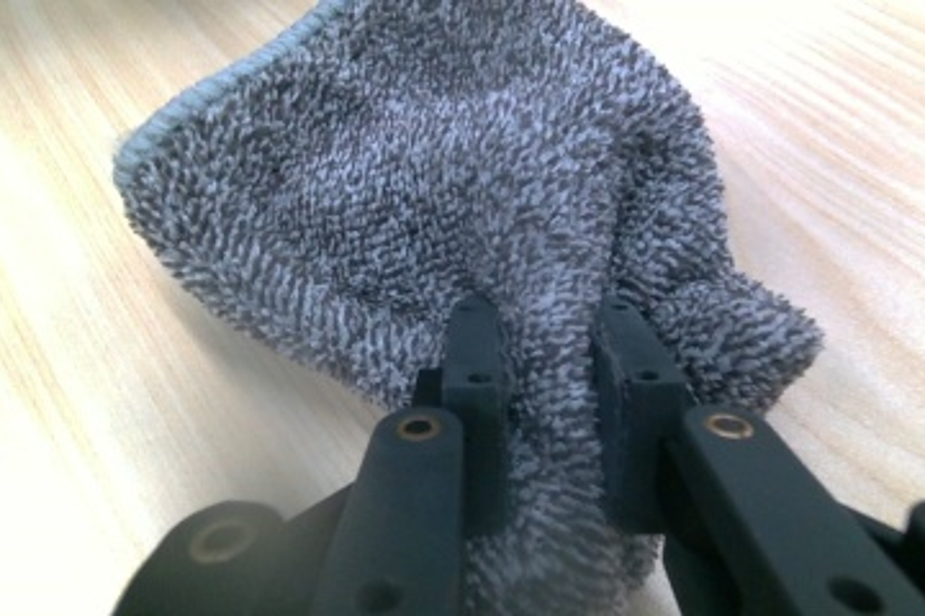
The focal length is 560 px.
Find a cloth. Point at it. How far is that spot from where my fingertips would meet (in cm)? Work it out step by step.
Where the fingertips would meet: pixel (534, 340), depth: about 11.2 cm
Cloth: pixel (435, 193), depth: about 10.9 cm
Forward = object depth - fingertip depth = 10.9 - 11.2 = -0.3 cm
Right of the fingertips: about -1.9 cm
Down from the fingertips: about -2.9 cm
Total distance = sqrt(forward^2 + right^2 + down^2) = sqrt((-0.3)^2 + (-1.9)^2 + (-2.9)^2) = 3.5 cm
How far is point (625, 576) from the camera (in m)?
0.084
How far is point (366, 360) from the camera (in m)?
0.097
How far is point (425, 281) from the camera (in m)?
0.104
